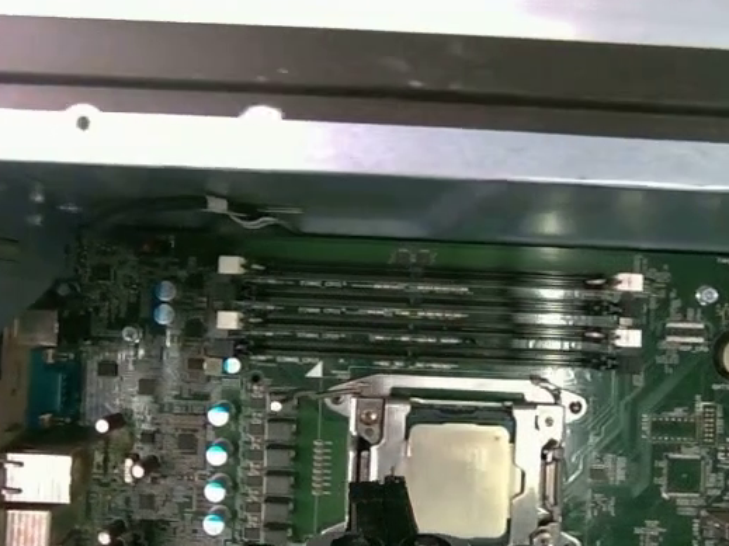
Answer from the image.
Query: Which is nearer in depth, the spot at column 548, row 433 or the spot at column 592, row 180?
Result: spot at column 592, row 180
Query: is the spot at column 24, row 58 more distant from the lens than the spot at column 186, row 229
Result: nope
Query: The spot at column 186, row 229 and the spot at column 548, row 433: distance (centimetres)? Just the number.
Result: 16.1
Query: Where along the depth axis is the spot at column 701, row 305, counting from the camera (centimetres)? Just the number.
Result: 22.6
